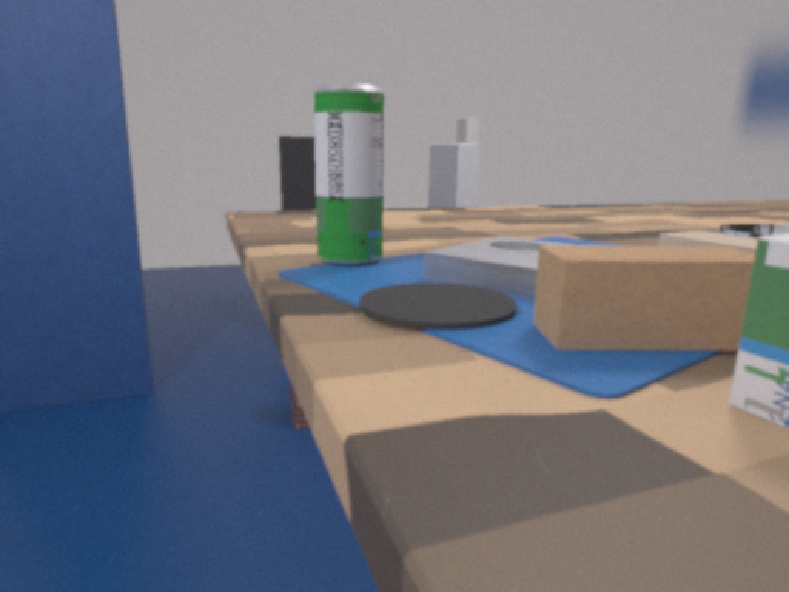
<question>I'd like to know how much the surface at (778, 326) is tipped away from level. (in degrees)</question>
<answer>Approx. 90 degrees.</answer>
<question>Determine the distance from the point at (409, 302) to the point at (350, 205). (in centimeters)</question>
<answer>Approx. 13 cm.</answer>
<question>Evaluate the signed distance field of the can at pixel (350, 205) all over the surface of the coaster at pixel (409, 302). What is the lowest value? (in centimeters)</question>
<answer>Approx. 8 cm.</answer>
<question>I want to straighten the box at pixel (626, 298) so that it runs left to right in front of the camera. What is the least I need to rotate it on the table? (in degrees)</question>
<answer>Approx. 2 degrees.</answer>
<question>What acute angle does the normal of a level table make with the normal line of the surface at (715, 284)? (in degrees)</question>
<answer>Approx. 90 degrees.</answer>
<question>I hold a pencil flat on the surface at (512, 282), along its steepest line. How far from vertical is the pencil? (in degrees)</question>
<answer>Approx. 0 degrees.</answer>
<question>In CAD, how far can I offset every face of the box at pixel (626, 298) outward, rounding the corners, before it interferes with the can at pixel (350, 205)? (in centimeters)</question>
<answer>Approx. 18 cm.</answer>
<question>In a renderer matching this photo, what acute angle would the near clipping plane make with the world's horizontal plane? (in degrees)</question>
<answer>Approx. 76 degrees.</answer>
